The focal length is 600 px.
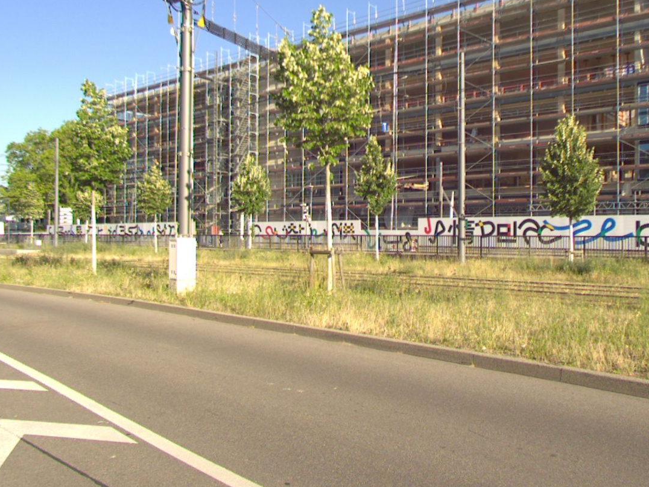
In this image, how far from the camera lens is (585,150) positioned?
2358cm

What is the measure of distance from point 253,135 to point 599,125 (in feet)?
112

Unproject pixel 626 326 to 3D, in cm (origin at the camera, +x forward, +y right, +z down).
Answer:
(855, 436, 117)

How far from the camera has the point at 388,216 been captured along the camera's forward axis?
5461 cm

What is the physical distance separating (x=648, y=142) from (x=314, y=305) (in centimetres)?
3899

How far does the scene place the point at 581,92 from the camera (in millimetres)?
43363

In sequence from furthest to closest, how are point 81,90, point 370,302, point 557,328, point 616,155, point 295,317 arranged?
point 616,155
point 81,90
point 370,302
point 295,317
point 557,328

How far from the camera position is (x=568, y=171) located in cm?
2328

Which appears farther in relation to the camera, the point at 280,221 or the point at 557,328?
the point at 280,221

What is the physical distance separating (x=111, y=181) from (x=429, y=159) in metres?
35.7

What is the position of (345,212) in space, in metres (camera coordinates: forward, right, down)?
(58.34, 2.11, -2.90)

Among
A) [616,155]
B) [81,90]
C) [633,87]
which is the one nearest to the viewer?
[81,90]

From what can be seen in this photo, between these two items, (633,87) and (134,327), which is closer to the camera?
(134,327)

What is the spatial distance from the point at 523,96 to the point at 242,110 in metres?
34.4

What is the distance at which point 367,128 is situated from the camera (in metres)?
12.4

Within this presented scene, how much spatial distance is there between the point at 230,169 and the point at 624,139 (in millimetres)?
39679

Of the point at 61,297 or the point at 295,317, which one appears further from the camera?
the point at 61,297

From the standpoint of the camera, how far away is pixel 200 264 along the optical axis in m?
14.7

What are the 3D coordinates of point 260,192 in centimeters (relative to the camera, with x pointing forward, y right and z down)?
(3720, -392, -306)

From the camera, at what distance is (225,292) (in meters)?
12.5

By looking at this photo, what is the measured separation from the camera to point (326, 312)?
29.8ft

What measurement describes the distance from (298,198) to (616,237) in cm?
3708

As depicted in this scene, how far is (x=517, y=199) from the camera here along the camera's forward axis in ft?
153
